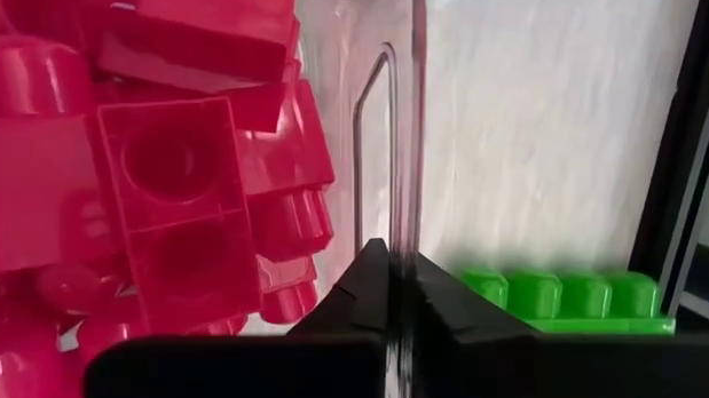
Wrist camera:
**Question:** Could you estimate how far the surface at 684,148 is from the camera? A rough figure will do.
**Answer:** 0.20 m

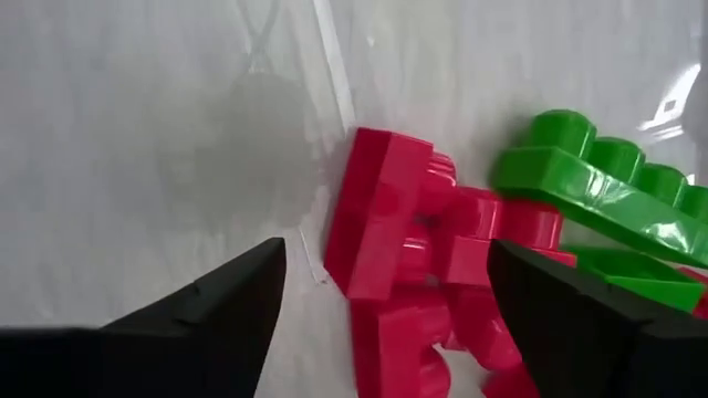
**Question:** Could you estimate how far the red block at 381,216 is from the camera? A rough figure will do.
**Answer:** 0.14 m

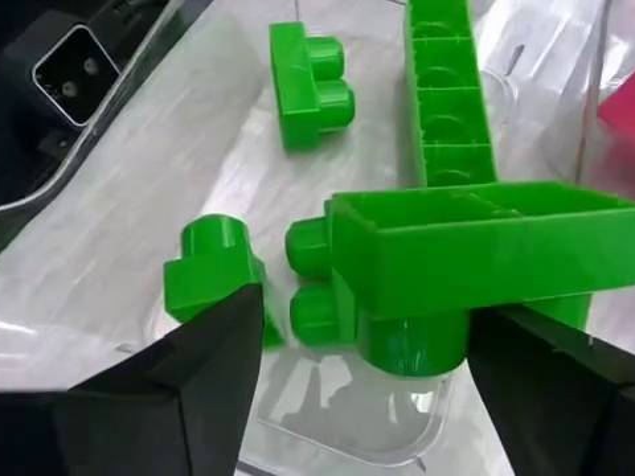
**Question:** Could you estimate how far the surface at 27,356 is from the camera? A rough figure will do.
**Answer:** 0.21 m

